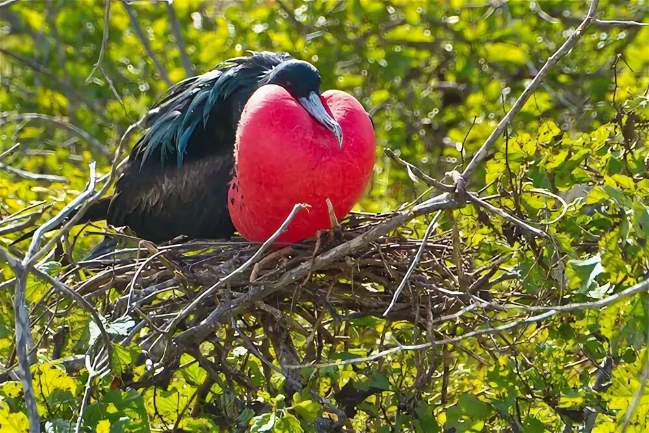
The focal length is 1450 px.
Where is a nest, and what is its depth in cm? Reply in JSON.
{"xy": [282, 301], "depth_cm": 196.5}
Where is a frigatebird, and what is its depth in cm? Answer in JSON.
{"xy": [209, 166], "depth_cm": 223.3}
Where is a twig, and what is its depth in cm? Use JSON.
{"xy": [312, 266], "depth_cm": 186.6}
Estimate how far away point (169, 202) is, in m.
2.294
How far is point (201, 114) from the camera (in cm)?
222.5
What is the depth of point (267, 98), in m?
2.022
